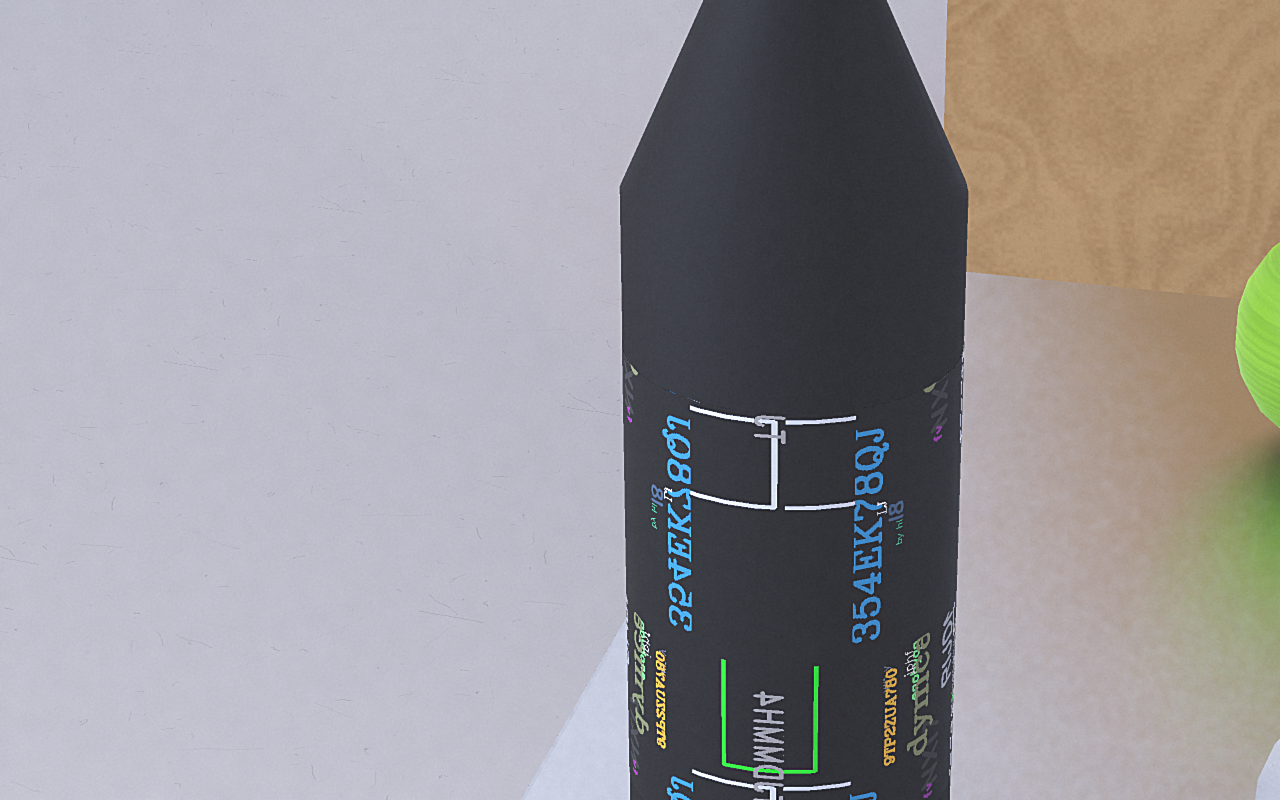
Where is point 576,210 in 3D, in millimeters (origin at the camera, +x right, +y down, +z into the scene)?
(-63, -189, 3370)

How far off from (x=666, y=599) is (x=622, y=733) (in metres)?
0.143

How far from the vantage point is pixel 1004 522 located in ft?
3.258

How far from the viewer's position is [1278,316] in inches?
39.37

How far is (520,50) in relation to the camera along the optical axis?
379.0 centimetres

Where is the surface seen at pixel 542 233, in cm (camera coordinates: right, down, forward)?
(-9.6, -16.3, 331.8)

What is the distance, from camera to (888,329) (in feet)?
2.349

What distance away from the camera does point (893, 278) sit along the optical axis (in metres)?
0.711

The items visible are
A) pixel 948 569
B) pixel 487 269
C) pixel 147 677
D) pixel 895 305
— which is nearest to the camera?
pixel 895 305

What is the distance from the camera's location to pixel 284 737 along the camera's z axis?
2477 millimetres

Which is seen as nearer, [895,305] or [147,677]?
[895,305]

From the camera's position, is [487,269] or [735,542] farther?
[487,269]

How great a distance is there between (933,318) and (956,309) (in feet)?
0.036

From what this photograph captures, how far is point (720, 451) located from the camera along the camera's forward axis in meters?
0.727

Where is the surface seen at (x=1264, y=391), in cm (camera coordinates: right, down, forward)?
(18.7, -0.3, 101.1)

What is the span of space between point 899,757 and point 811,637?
1.67 inches

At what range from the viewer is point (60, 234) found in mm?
3332

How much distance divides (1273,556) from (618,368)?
207.6 centimetres

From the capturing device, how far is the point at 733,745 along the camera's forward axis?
75.8 cm

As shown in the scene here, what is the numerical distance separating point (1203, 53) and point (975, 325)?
0.299 meters

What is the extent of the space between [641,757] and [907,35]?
3.089 metres

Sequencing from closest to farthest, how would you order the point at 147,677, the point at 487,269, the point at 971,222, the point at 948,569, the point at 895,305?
the point at 895,305 → the point at 948,569 → the point at 971,222 → the point at 147,677 → the point at 487,269
